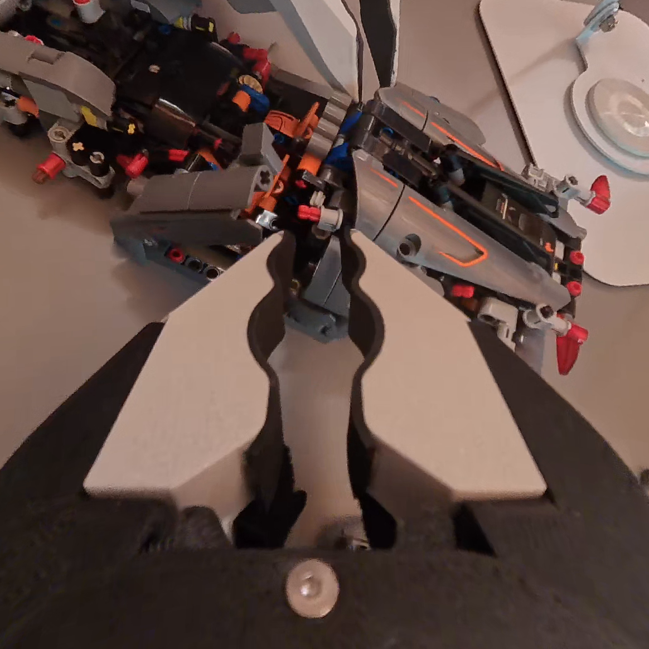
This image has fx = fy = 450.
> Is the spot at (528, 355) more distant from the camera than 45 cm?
Nope.
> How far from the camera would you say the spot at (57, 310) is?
17.1 cm.
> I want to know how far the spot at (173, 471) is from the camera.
6.8 cm.
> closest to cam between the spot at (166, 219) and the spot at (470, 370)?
The spot at (470, 370).
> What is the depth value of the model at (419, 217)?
15.7 cm.
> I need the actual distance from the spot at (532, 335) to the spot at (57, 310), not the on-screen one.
19.1 cm.
